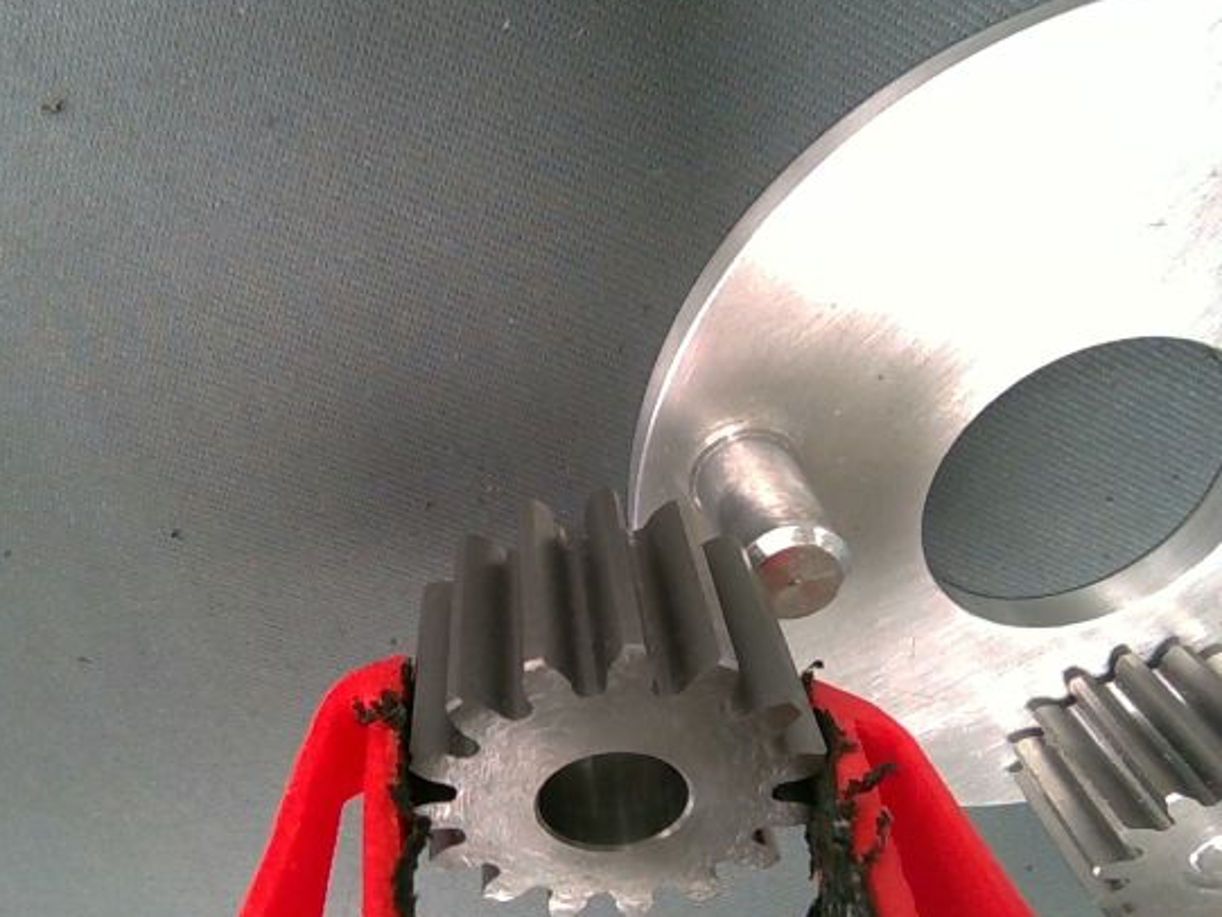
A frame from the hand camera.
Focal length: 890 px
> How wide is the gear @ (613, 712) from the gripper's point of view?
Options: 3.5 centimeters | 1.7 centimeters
3.5 centimeters
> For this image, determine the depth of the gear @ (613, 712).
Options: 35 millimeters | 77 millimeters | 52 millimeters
77 millimeters
